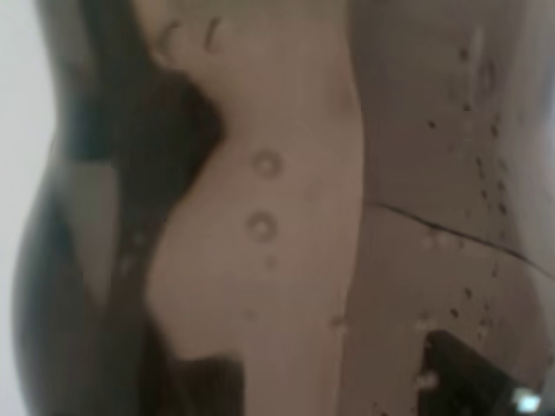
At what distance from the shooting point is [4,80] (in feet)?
0.60

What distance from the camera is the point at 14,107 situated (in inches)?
7.43

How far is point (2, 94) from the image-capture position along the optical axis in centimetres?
18.4

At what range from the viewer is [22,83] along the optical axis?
0.19 metres

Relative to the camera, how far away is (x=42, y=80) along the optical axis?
0.19m

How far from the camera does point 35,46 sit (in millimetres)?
185

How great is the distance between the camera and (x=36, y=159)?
20.0 cm

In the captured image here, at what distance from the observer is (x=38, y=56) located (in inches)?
7.39
